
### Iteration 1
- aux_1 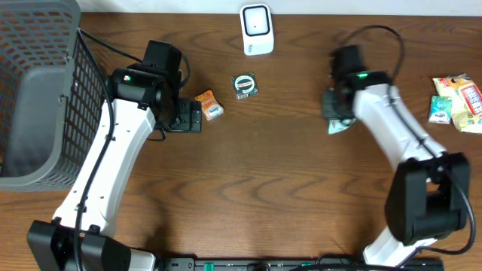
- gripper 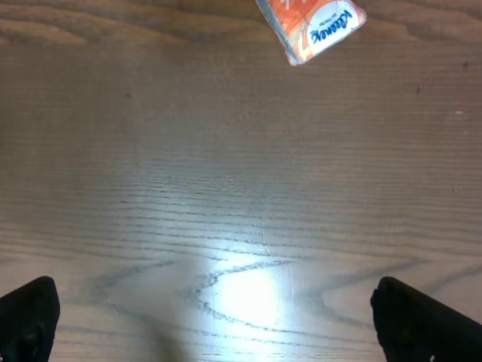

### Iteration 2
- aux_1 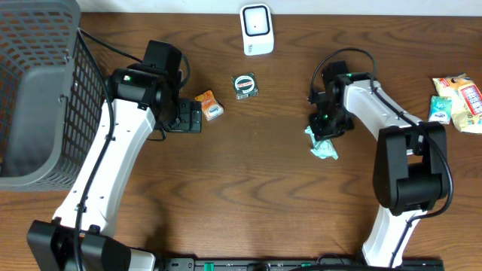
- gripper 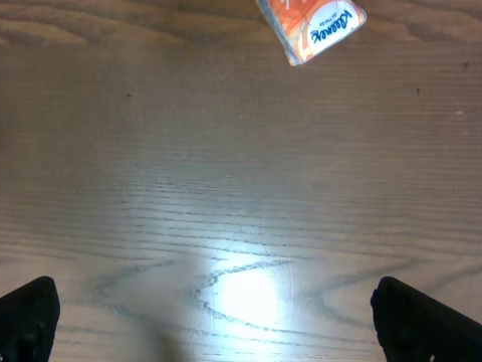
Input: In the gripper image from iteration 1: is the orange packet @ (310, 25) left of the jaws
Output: no
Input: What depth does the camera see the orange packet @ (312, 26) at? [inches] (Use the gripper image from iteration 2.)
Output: ~8.2 inches
